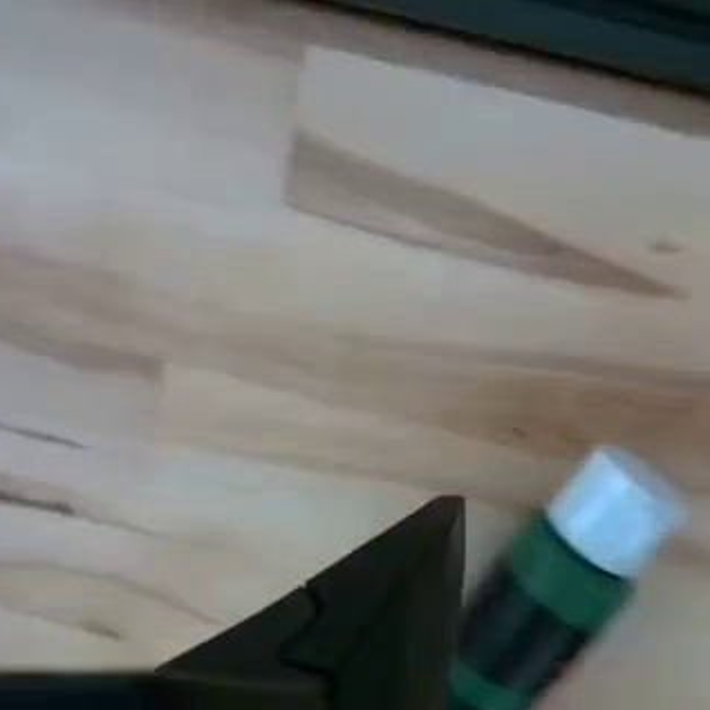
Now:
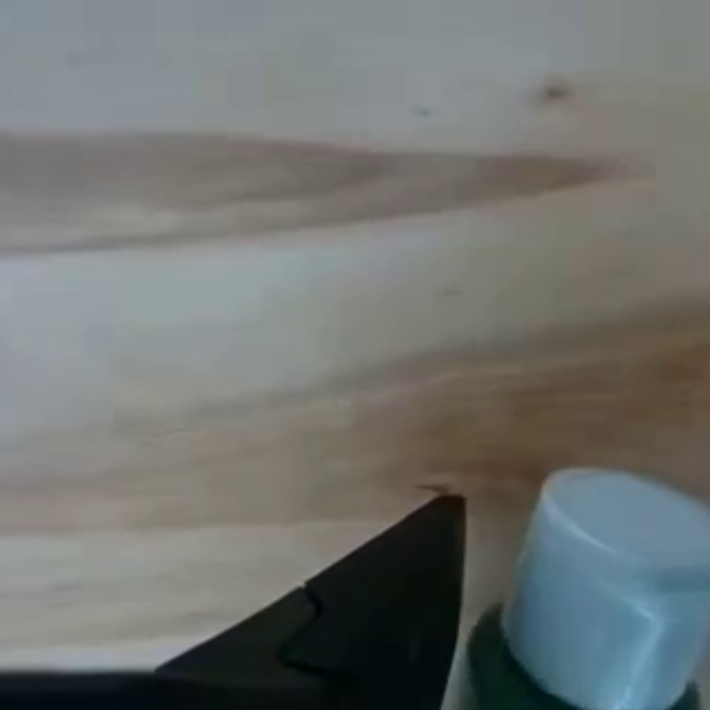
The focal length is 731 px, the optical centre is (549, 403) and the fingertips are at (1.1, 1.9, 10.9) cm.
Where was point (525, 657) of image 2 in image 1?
[564, 529]
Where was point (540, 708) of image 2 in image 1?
[567, 557]
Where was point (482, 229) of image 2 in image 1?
[598, 301]
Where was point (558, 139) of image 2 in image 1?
[659, 271]
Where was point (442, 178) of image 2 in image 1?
[588, 267]
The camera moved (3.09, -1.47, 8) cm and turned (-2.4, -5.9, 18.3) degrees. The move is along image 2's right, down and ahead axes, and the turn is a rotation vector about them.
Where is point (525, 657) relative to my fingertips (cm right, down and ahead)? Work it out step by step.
In image 1: (564, 529)
Lens distortion: small
Corrected for the turn = (564, 529) rotated by (2.4, 5.9, -18.3) degrees = (672, 476)
Shift in y = 476 - 657 = -181 px
Pixels from centre = 476 - 403 = 73 px
Depth = (focal length * move down - pixels from centre * move ahead) / shift = (731 * (-1.47) - 73 * 8) / (-181) = (-1074.57 - 584) / (-181) = -1658.57 / (-181) = 9.2 cm
Right of the camera = (x - centre x) * depth / focal length = (525 - 549) * 9.2 / 731 = -0.3 cm
Down from the camera = (y - centre y) * depth / focal length = (657 - 403) * 9.2 / 731 = 3.2 cm
Offset = (right, down, depth) - fingertips = (-0.3, 3.2, 9.2) - (1.1, 1.9, 10.9) = (-1.4, 1.3, -1.7) cm
Between the fingers? yes
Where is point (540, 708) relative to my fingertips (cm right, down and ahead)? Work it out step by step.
In image 1: (567, 557)
Lens distortion: small
Corrected for the turn = (567, 557) rotated by (2.4, 5.9, -18.3) degrees = (684, 502)
Shift in y = 502 - 708 = -206 px
Pixels from centre = 502 - 403 = 99 px
Depth = (focal length * move down - pixels from centre * move ahead) / shift = (731 * (-1.47) - 99 * 8) / (-206) = (-1074.57 - 792) / (-206) = -1866.57 / (-206) = 9.1 cm
Right of the camera = (x - centre x) * depth / focal length = (540 - 549) * 9.1 / 731 = -0.1 cm
Down from the camera = (y - centre y) * depth / focal length = (708 - 403) * 9.1 / 731 = 3.8 cm
Offset = (right, down, depth) - fingertips = (-0.1, 3.8, 9.1) - (1.1, 1.9, 10.9) = (-1.2, 1.9, -1.8) cm
Between the fingers? maybe
